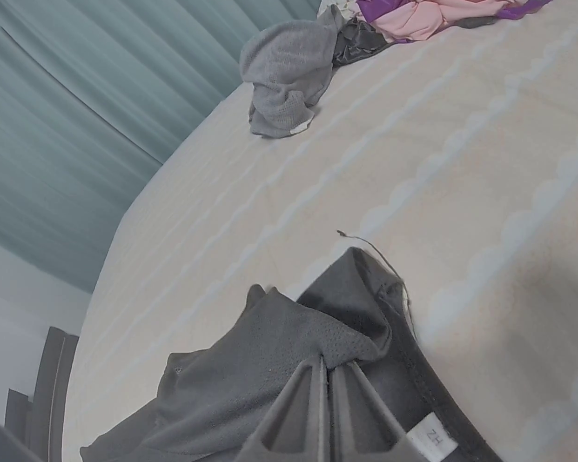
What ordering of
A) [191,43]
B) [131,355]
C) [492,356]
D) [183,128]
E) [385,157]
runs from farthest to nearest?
[183,128] > [191,43] > [131,355] > [385,157] > [492,356]

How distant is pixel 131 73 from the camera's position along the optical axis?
1.11m

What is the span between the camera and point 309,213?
210mm

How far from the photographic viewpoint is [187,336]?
0.780ft

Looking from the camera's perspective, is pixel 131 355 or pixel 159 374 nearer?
pixel 159 374

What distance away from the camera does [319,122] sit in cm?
29.4

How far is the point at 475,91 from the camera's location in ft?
0.51

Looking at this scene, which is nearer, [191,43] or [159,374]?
[159,374]

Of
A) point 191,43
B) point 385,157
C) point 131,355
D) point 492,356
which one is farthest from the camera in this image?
point 191,43

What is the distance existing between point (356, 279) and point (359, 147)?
0.468 feet

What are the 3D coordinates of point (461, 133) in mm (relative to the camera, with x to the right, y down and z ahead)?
(128, -75, 146)

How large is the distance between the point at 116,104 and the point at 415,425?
5.789 feet

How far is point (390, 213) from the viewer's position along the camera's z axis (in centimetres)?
15.6

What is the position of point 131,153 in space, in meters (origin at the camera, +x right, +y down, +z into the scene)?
(-1.023, -0.496, 1.396)

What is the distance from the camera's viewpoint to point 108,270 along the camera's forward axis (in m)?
0.83

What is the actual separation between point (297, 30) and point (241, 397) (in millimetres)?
476

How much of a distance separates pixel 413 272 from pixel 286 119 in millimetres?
255

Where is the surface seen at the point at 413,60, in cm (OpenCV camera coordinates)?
(15.1, -21.9, 24.1)

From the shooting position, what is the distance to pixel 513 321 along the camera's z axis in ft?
0.26

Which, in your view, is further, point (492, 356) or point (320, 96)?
point (320, 96)

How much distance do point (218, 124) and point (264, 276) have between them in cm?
69.6

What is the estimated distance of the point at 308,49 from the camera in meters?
0.33

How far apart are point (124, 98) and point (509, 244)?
172.8 cm
